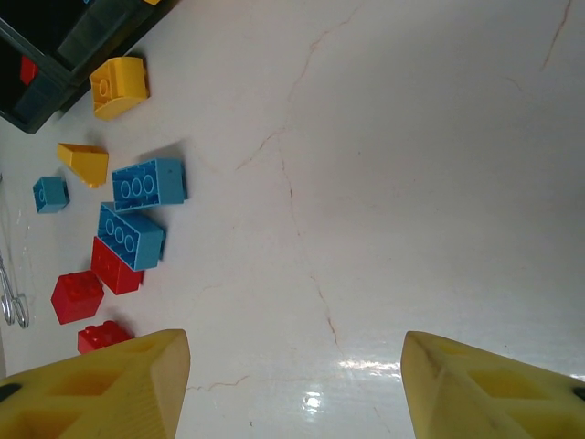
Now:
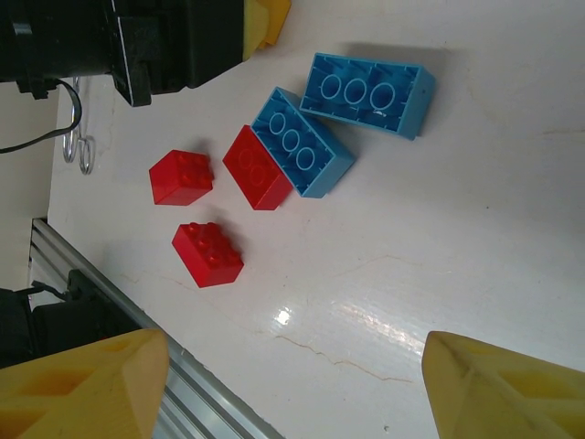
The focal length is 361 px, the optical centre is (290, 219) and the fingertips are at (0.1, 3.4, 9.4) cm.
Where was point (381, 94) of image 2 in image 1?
[148, 182]
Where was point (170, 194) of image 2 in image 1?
[69, 311]
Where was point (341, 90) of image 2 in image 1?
[130, 189]
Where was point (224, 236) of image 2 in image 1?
[120, 327]
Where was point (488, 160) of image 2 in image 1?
[223, 197]
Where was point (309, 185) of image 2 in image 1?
[135, 260]
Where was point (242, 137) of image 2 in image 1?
[95, 246]
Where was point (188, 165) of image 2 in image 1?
[75, 282]
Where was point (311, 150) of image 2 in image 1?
[130, 236]
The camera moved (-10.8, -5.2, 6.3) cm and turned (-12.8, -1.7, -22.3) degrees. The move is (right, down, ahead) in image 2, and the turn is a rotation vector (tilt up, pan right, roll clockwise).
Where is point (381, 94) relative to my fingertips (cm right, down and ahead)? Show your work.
In image 1: (148, 182)
Lens distortion: small
Without the rotation = (148, 182) rotated by (12.8, 1.7, 22.3) degrees = (193, 47)
Parallax in x = 193 - 381 = -188 px
Pixels from centre = 193 - 290 = -97 px
Depth = (focal length * move right - pixels from centre * move ahead) / parallax = (361 * (-10.8) - (-97) * 6.3) / (-188) = (-3898.8 - (-611.1)) / (-188) = -3287.7 / (-188) = 17.5 cm
Right of the camera = (x - centre x) * depth / focal length = (381 - 290) * 17.5 / 361 = 4.4 cm
Down from the camera = (y - centre y) * depth / focal length = (94 - 219) * 17.5 / 361 = -6.1 cm
Offset = (right, down, depth) - fingertips = (4.4, -6.1, 17.5) - (0.1, 3.4, 9.4) = (4.3, -9.5, 8.1) cm
If I closed now, would that point be between the fingertips? no
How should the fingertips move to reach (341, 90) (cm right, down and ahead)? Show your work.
In image 1: (130, 189)
Lens distortion: small
Without the rotation = (130, 189) rotated by (12.8, 1.7, 22.3) degrees = (173, 47)
Parallax in x = 173 - 341 = -168 px
Pixels from centre = 173 - 290 = -117 px
Depth = (focal length * move right - pixels from centre * move ahead) / parallax = (361 * (-10.8) - (-117) * 6.3) / (-168) = (-3898.8 - (-737.1)) / (-168) = -3161.7 / (-168) = 18.8 cm
Right of the camera = (x - centre x) * depth / focal length = (341 - 290) * 18.8 / 361 = 2.7 cm
Down from the camera = (y - centre y) * depth / focal length = (90 - 219) * 18.8 / 361 = -6.7 cm
Offset = (right, down, depth) - fingertips = (2.7, -6.7, 18.8) - (0.1, 3.4, 9.4) = (2.6, -10.1, 9.4) cm
If I closed now, would that point be between the fingertips? no
